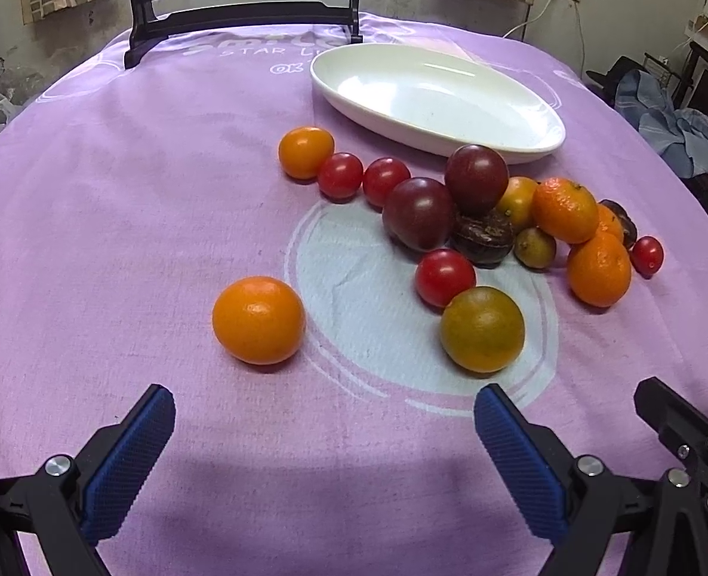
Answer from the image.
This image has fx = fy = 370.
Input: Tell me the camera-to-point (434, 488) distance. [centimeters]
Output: 12.9 cm
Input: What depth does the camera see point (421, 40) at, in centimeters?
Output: 47.8 cm
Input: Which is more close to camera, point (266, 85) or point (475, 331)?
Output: point (475, 331)
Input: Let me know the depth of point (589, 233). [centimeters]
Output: 18.0 cm
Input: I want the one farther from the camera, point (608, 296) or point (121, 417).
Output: point (608, 296)
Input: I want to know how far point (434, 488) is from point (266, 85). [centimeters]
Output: 38.2 cm
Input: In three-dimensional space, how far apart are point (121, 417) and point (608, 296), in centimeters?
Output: 26.3 cm
